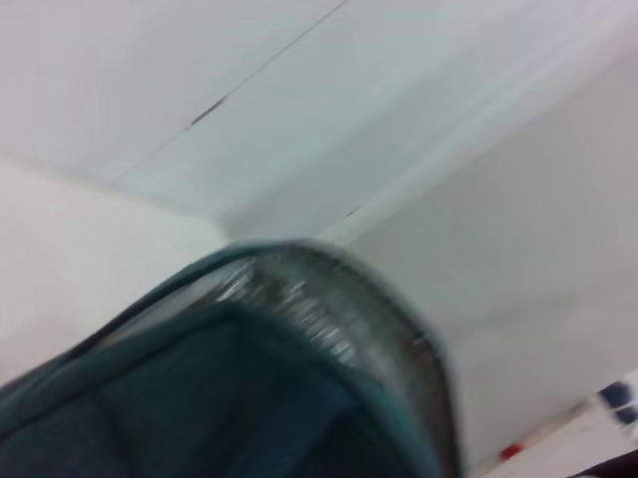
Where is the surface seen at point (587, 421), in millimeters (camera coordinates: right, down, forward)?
(636, 419, 1420)

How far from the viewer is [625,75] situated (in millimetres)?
1374

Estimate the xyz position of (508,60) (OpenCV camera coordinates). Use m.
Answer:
(0.295, -0.273, 0.923)

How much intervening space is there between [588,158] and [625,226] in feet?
0.57

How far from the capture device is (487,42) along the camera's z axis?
0.81m

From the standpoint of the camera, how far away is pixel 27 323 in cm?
35.9

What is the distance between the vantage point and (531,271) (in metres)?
1.38

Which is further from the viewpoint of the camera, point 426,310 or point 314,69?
point 426,310

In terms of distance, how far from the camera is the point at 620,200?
54.24 inches

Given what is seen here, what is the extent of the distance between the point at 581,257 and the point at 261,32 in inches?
44.34

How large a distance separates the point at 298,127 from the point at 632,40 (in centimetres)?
95.4

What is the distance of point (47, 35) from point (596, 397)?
1.42 m

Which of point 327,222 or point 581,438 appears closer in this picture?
point 327,222

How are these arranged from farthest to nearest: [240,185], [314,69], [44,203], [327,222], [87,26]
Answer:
[327,222] > [240,185] > [314,69] > [44,203] > [87,26]

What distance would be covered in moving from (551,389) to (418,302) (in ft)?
1.21

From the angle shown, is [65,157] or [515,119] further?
[515,119]

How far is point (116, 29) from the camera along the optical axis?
0.39 meters

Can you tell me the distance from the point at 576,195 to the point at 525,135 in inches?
6.96

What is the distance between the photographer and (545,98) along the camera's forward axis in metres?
1.28

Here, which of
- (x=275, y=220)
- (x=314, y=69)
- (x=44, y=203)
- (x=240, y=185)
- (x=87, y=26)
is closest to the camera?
(x=87, y=26)

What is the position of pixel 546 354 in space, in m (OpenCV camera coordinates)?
(0.533, 0.257, 1.394)

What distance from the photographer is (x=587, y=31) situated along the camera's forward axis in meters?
1.02

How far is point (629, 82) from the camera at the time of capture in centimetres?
137.4
